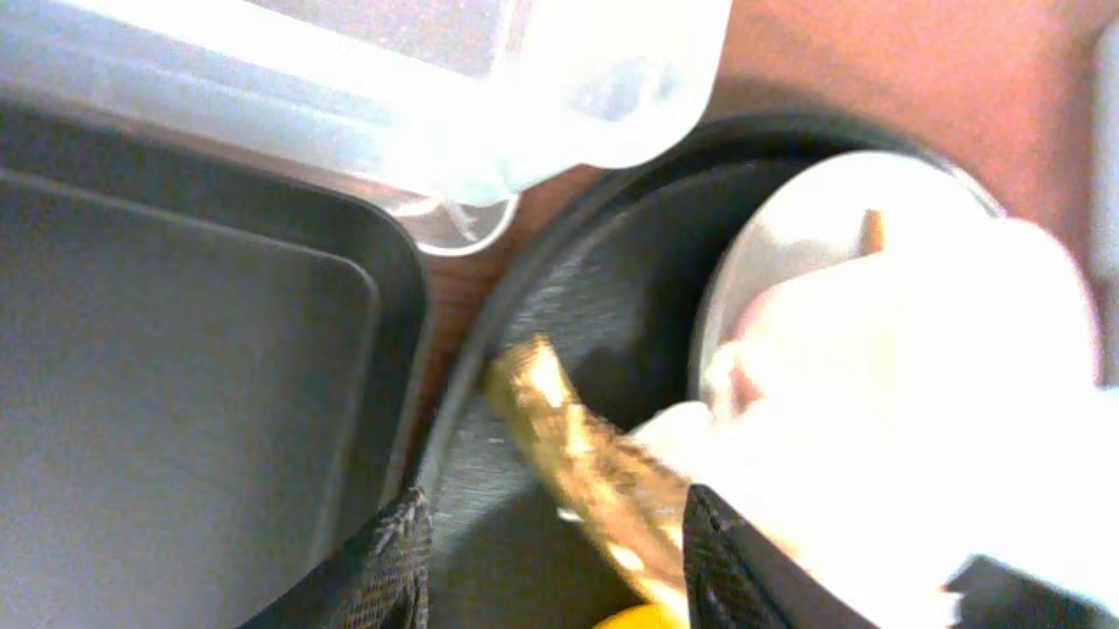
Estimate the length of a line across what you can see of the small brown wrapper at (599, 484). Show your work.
Physical span ≈ 3.2 cm
Edges: (565, 517), (640, 446)
Span in the image = √((640 - 565)² + (517 - 446)²) = 103 px
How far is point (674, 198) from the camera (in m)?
0.225
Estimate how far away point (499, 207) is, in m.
0.196
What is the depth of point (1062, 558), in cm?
18.8
